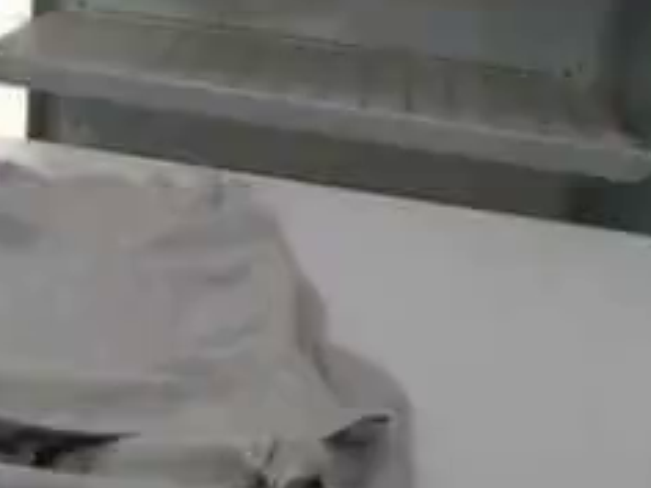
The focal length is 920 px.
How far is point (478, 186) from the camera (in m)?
1.483
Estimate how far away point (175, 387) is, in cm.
34.7
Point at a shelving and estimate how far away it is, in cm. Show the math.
Pixel: (506, 117)
Edge pixels: (7, 38), (628, 135)
Apparent span = √((628 - 7)² + (135 - 38)²) = 629 px
Actual span ≈ 85.2 cm
Distance from the camera = focal length · actual span / apparent span = 920 · 85.2 / 629 = 124.6 cm
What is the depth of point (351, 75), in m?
1.290
